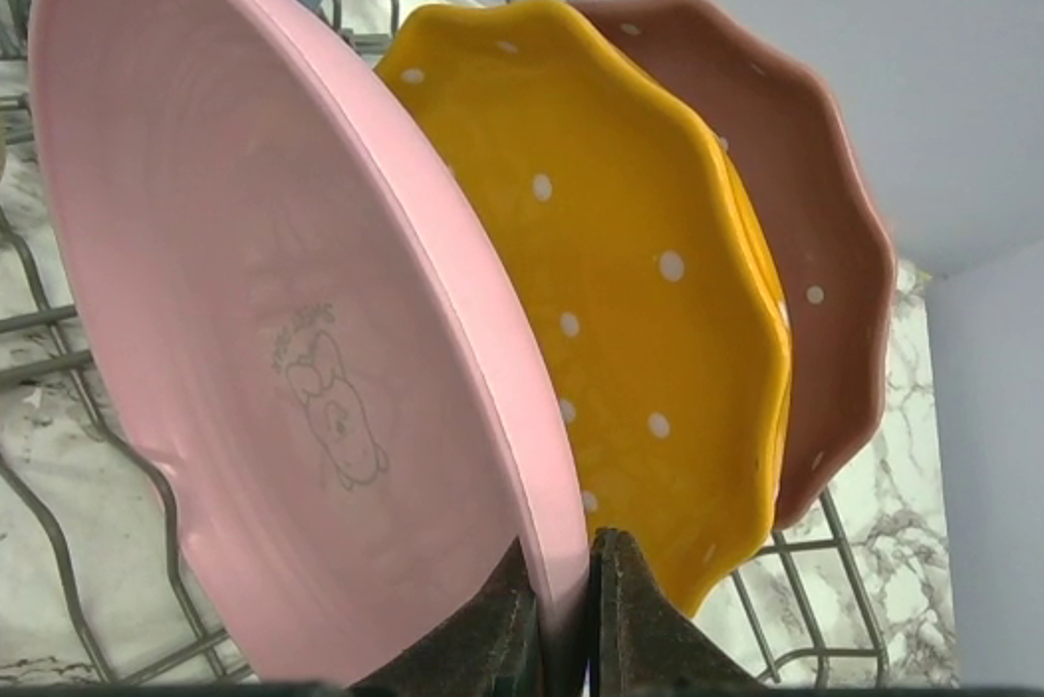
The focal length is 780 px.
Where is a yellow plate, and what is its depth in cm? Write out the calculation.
Position in the image: (604, 193)
Edges: (502, 6), (756, 551)
Apparent size = √((756 − 502)² + (551 − 6)²) = 601 px
Physical size ≈ 15.5 cm
Depth = focal length × physical size ÷ apparent size = 780 × 15.5 ÷ 601 = 20.1 cm
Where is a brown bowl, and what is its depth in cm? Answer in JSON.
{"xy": [773, 114], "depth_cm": 22.9}
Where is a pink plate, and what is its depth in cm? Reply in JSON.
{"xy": [314, 344], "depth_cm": 17.6}
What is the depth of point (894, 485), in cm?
57.9
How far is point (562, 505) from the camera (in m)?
0.11
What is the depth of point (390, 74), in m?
0.23
